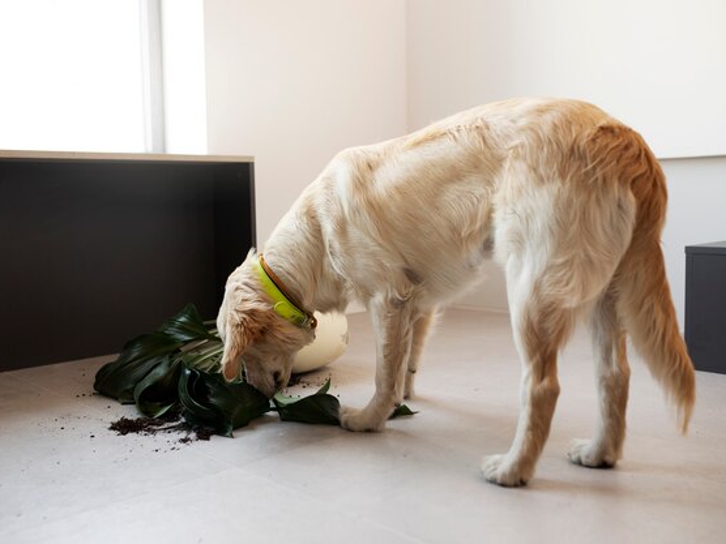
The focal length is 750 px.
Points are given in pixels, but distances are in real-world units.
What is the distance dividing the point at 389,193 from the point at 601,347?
0.82 metres

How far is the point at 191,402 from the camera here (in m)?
2.73

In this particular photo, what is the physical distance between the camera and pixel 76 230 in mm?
4010

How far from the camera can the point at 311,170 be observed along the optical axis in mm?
5257

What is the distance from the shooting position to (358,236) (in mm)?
2525

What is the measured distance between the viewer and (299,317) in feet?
8.93

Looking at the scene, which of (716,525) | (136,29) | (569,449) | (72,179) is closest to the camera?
(716,525)

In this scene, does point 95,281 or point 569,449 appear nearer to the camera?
point 569,449

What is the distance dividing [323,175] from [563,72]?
291cm

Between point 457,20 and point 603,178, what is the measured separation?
3.98m

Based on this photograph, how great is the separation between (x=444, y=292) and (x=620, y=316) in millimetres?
613

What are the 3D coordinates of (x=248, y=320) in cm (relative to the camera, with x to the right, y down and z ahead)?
(-40, 17, 263)

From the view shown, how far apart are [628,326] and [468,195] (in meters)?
0.60

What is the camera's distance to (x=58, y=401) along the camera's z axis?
124 inches

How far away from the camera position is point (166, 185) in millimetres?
4383

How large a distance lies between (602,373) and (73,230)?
2922 millimetres

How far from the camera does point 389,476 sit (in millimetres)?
2214

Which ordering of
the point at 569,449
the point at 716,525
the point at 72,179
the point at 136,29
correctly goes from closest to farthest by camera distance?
the point at 716,525
the point at 569,449
the point at 72,179
the point at 136,29

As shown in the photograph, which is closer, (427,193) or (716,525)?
(716,525)

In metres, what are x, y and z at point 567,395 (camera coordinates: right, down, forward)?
(0.85, 0.52, 3.12)

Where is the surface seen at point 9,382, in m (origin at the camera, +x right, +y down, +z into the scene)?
(-1.66, 0.52, 3.48)

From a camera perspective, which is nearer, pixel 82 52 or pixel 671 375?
pixel 671 375

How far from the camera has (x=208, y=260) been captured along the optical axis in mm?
4612
